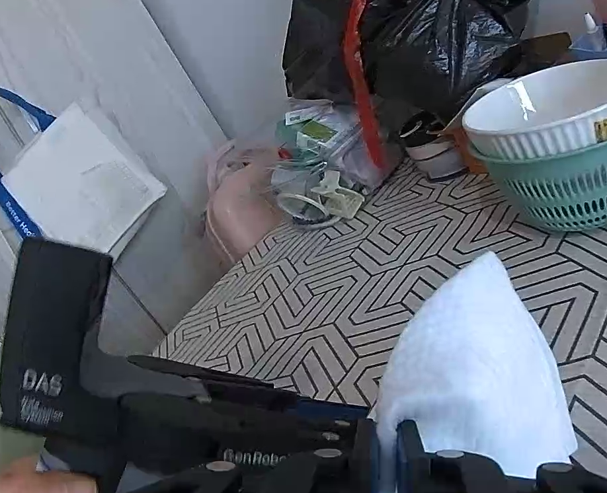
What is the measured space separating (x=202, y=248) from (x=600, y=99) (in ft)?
2.77

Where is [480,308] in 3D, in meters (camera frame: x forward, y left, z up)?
(0.141, -0.053, -0.018)

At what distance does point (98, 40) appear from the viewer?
88.5 cm

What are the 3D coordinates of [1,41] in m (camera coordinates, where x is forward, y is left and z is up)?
(0.764, 0.592, 0.407)

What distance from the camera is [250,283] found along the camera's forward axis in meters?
0.59

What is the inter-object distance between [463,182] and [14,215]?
0.70 metres

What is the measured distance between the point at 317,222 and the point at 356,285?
17.6cm

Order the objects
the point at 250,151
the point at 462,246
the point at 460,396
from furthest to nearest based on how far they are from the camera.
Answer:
the point at 250,151, the point at 462,246, the point at 460,396

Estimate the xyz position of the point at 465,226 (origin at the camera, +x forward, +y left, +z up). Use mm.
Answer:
(421, -142, 20)

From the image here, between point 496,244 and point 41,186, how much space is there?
0.74 m

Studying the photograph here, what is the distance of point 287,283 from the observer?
1.736 ft

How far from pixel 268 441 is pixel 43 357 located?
3.52 inches

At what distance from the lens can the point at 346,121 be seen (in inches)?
22.24

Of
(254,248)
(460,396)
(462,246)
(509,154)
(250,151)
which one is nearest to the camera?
(460,396)

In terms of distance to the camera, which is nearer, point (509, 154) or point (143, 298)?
point (509, 154)

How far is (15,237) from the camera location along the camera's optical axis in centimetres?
73.3

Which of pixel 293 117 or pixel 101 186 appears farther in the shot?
pixel 101 186

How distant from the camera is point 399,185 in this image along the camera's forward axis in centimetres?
58.1

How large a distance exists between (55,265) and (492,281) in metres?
0.15

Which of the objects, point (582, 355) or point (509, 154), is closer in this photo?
point (582, 355)

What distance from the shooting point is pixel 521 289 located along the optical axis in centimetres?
31.2

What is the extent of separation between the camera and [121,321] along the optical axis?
0.93 m

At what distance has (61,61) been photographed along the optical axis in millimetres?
840
